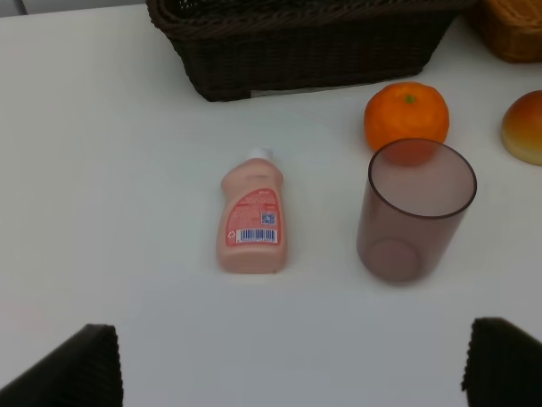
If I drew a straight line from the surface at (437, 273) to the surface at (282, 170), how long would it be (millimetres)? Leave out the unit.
158
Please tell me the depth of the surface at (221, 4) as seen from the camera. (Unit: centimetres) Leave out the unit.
61.0
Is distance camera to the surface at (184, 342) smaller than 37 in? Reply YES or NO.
YES
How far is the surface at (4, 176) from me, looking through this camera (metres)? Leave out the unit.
0.472
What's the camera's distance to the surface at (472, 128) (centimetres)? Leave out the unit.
51.7
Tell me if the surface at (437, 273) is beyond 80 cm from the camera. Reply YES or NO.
NO
